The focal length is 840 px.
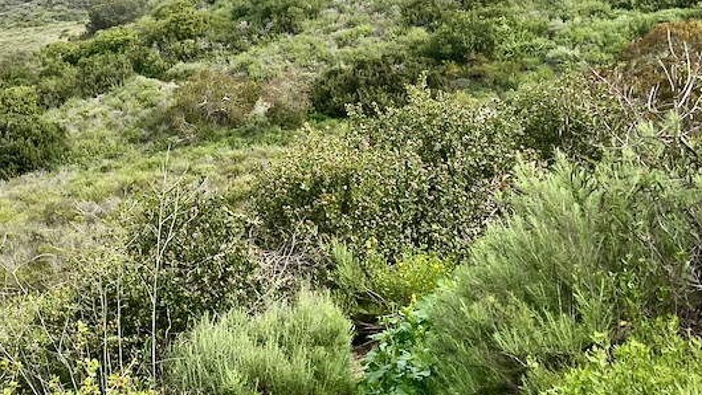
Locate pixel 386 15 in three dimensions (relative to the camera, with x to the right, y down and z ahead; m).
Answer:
(0.78, -4.87, 24.03)

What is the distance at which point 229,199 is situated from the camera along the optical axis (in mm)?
10865

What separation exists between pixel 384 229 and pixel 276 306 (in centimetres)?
194

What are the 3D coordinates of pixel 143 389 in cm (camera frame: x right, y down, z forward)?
(-145, 135, 567)

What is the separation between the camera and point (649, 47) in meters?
17.2

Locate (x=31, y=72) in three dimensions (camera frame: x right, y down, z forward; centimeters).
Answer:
(-964, -387, 2443)

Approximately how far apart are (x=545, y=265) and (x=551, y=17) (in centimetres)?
1793

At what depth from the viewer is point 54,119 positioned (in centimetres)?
2092

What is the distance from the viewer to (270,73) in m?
21.3

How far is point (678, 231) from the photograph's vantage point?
14.5ft

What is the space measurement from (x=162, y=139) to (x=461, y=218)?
11785mm

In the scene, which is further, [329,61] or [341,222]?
[329,61]

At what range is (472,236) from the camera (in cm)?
810

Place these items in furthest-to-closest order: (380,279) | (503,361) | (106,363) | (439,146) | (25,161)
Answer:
(25,161), (439,146), (380,279), (106,363), (503,361)

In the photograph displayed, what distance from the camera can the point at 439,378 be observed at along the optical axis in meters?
5.07

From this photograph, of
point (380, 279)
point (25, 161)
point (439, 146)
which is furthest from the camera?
point (25, 161)

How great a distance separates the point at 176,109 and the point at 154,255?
44.1ft

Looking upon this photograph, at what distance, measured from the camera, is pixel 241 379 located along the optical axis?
5789mm

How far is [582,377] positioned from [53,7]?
5463 cm

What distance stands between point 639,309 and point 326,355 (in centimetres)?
279

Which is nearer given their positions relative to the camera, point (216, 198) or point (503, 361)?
point (503, 361)

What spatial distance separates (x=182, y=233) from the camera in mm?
7257

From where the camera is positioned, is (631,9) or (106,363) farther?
(631,9)
